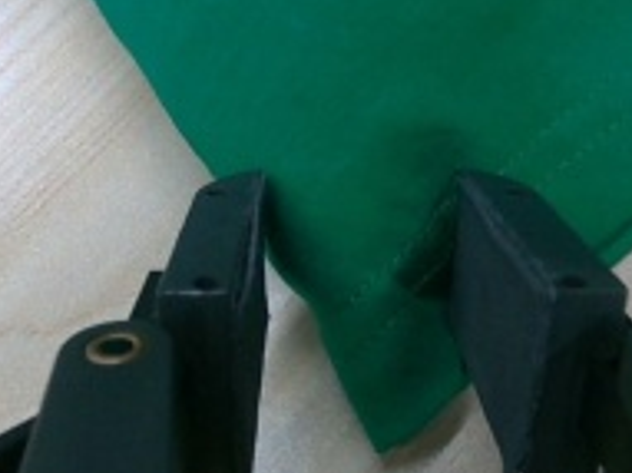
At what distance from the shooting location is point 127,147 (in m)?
0.140

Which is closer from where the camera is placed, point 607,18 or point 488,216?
point 488,216

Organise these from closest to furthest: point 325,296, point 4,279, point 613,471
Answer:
1. point 613,471
2. point 325,296
3. point 4,279

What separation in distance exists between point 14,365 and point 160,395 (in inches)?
3.01

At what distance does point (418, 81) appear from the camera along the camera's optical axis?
12.0 cm

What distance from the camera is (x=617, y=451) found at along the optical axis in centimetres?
7.0

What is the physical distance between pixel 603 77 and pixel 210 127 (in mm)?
67

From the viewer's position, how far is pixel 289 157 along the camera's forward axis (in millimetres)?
119

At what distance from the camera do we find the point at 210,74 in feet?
0.438

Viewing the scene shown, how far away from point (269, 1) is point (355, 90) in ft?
0.100

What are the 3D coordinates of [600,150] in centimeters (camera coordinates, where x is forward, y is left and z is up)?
(10.4, -4.1, 1.3)

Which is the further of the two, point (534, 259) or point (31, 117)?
point (31, 117)

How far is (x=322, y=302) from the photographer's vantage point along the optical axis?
0.338ft

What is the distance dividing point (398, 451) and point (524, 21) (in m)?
0.073

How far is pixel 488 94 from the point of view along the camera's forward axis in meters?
0.115

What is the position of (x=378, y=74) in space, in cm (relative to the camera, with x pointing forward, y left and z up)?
(12.3, -1.1, 2.8)

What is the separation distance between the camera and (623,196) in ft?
0.329

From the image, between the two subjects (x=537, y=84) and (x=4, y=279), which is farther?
(x=4, y=279)

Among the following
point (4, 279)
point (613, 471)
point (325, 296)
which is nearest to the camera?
point (613, 471)

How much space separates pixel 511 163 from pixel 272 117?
4.2 cm

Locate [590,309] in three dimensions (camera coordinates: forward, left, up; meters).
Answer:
(0.071, -0.027, -0.007)

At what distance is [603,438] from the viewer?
73 mm
